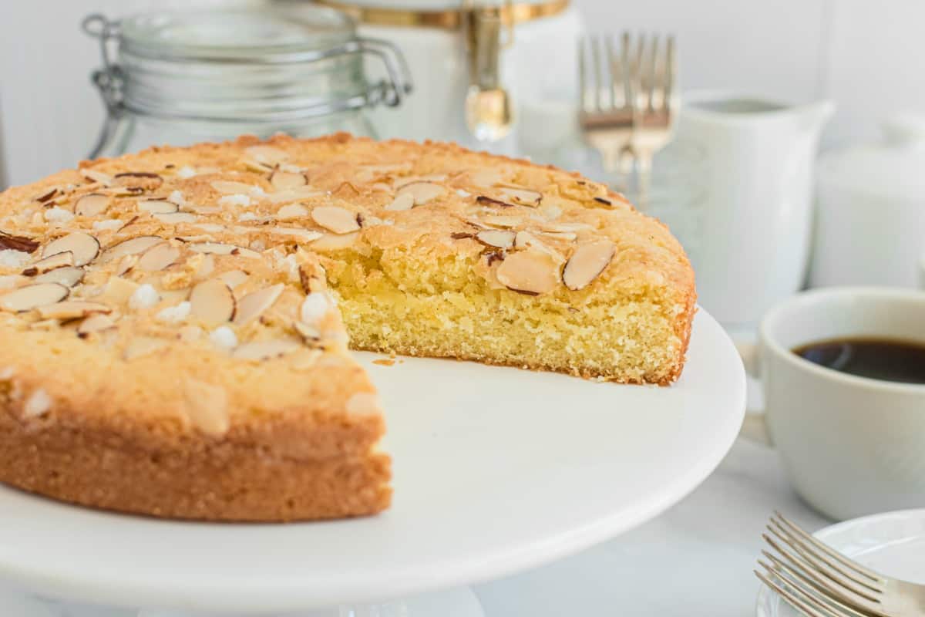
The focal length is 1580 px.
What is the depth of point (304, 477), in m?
0.42
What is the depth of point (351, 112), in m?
0.62
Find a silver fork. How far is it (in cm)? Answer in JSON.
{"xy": [607, 99], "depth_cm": 69.6}
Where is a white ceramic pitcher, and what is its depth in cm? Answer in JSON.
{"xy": [746, 198], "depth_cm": 69.2}
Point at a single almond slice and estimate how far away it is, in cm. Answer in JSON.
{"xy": [71, 309], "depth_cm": 45.5}
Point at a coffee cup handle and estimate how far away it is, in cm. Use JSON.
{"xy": [753, 414], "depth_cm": 57.0}
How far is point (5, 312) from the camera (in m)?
0.46
